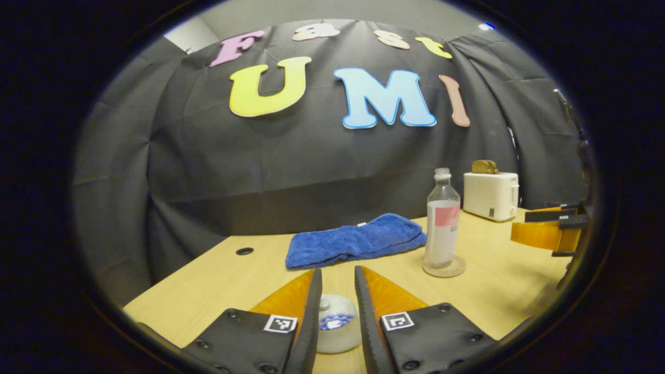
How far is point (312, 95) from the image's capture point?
1.920ft

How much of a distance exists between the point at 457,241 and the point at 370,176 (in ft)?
1.260

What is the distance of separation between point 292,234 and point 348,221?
21.7 cm

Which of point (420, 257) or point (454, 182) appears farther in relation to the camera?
point (454, 182)

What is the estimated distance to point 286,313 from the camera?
6.8 cm

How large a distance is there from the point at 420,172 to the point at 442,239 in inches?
16.85

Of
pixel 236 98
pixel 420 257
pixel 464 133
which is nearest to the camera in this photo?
pixel 420 257

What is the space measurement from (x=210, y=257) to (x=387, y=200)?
66.5 cm

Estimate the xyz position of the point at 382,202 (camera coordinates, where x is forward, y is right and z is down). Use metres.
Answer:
(0.633, 0.186, 0.066)

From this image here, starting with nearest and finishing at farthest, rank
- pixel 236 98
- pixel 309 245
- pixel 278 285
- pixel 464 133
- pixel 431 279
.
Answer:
pixel 431 279, pixel 278 285, pixel 309 245, pixel 236 98, pixel 464 133

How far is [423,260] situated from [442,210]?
16.0 cm

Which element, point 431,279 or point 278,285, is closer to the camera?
point 431,279

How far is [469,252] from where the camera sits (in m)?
0.290

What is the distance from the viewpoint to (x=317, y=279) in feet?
0.382

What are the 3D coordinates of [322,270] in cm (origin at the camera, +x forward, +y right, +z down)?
(35.3, -2.3, 21.1)

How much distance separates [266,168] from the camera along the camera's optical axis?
0.588 m

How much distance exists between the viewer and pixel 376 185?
625 mm

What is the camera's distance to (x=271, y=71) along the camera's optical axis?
56.5 centimetres

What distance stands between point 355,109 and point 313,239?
0.532 metres

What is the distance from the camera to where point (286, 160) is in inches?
23.35

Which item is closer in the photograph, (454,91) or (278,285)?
(278,285)

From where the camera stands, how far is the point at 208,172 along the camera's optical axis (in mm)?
554

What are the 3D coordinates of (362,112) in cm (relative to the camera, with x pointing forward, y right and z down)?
(59.8, 10.9, -31.8)
